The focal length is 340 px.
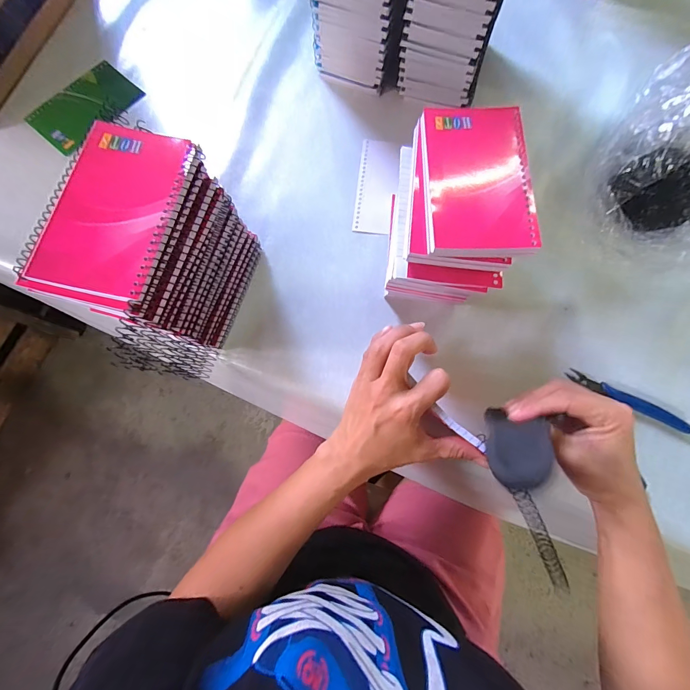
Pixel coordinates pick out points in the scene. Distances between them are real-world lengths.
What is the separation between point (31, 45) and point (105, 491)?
1080mm

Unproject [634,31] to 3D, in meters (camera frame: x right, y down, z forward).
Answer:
(0.387, -0.419, 0.459)

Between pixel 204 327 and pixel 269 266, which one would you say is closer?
pixel 204 327

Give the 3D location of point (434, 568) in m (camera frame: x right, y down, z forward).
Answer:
(0.112, 0.278, 0.428)

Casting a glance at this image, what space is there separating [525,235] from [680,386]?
272mm

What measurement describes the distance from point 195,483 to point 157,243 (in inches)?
40.94

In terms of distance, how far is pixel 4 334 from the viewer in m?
1.015

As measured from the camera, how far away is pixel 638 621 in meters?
0.259

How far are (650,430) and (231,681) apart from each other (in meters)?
0.419

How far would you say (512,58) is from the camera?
457 mm

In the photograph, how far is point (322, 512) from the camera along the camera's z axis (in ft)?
0.961

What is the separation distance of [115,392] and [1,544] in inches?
21.48

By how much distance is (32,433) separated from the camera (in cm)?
109.6

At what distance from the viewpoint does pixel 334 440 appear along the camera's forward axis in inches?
12.06

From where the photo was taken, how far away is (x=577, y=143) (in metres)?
0.426

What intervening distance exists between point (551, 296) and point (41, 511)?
1.439m

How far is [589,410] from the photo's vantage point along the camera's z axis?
0.268m

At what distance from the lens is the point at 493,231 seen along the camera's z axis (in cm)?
26.3

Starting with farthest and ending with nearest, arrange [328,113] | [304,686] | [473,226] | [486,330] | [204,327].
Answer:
1. [328,113]
2. [486,330]
3. [204,327]
4. [473,226]
5. [304,686]

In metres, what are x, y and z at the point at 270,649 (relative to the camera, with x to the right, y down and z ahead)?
(-0.046, 0.188, 0.212)

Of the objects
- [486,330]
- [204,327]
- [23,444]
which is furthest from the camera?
[23,444]

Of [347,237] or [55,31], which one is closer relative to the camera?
[347,237]

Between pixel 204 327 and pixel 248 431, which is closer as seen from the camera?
pixel 204 327
